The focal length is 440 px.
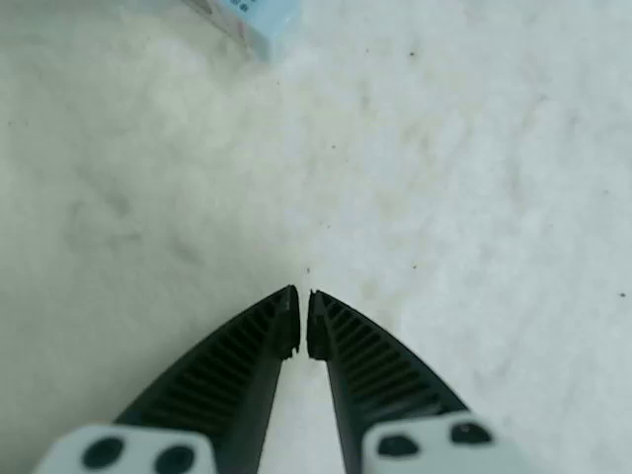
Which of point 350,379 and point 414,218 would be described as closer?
point 350,379

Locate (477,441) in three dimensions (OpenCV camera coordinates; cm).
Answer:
(2.6, 3.5, 7.7)

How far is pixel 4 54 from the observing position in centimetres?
14.9

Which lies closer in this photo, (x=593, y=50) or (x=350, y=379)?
(x=350, y=379)

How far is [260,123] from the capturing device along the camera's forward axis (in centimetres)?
15.9

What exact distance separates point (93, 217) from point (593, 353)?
0.184m

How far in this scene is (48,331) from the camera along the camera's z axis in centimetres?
14.3

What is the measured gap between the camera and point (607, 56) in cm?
18.1

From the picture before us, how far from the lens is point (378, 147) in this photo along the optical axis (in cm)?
16.4

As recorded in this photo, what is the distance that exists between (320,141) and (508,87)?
0.254 ft

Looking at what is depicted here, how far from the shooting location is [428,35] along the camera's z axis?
0.171 m

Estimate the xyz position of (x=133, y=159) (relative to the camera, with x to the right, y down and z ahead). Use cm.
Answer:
(-6.5, -2.6, 15.2)

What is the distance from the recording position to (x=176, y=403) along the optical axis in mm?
91

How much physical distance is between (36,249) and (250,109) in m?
0.085

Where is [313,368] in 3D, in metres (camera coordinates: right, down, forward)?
(-0.004, 0.045, 0.151)

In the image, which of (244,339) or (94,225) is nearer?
(244,339)

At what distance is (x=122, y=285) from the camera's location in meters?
0.148

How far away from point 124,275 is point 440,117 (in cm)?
12.6

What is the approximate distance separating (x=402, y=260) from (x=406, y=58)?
7.6 cm

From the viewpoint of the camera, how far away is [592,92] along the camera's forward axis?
0.178 metres

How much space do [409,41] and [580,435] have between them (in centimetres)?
15.9
